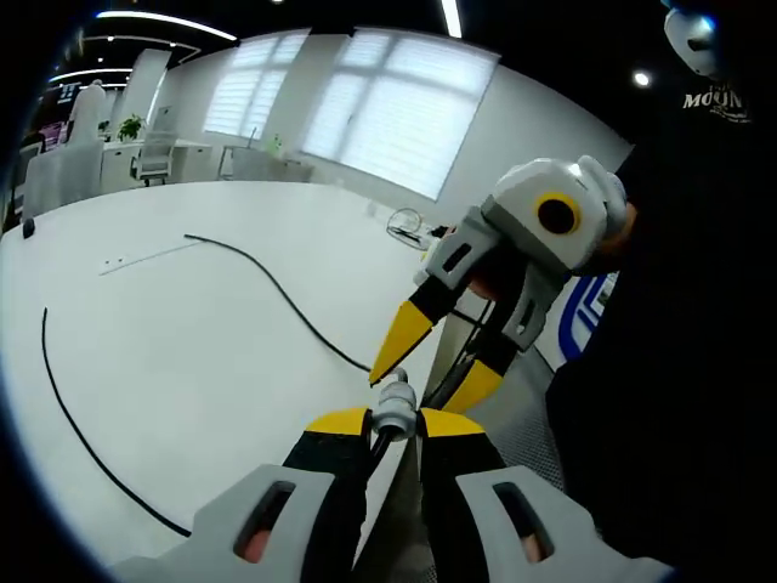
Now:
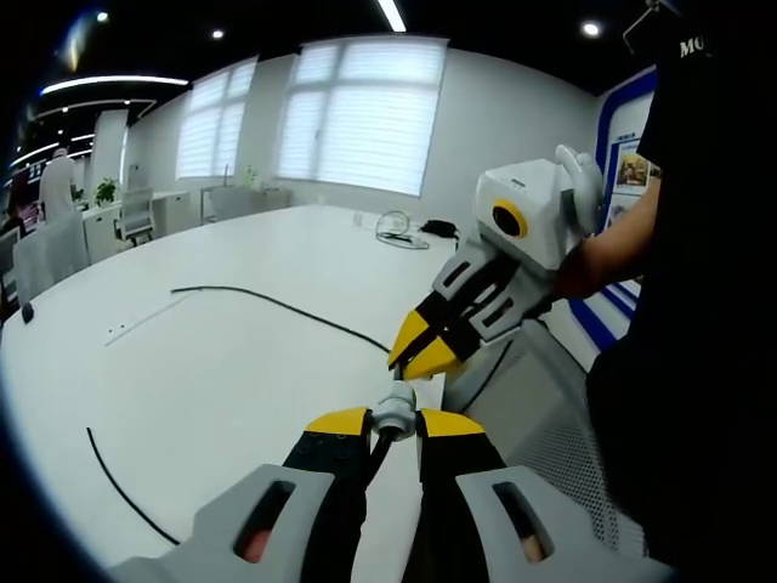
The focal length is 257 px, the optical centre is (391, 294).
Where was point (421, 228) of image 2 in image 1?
[431, 232]
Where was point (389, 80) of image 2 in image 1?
[432, 81]
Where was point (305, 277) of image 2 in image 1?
[308, 253]
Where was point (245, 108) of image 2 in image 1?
[286, 77]
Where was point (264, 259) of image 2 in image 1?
[272, 226]
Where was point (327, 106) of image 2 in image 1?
[367, 93]
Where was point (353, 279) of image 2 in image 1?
[355, 266]
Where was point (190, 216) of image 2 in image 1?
[207, 170]
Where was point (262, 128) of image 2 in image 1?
[298, 100]
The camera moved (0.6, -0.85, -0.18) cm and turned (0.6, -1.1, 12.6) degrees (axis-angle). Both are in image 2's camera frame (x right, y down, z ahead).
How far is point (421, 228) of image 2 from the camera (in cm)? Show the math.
Same point in image 1: (431, 232)
Lens distortion: small
Corrected for the turn = (431, 232) rotated by (-0.6, 1.1, -12.6) degrees = (422, 227)
Shift in x = 422 - 421 = 1 px, too small to triangulate
Estimated depth: about 165.0 cm
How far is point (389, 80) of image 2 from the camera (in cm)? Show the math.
Same point in image 1: (432, 81)
Lens distortion: too large to triangulate
Estimated depth: about 195.2 cm
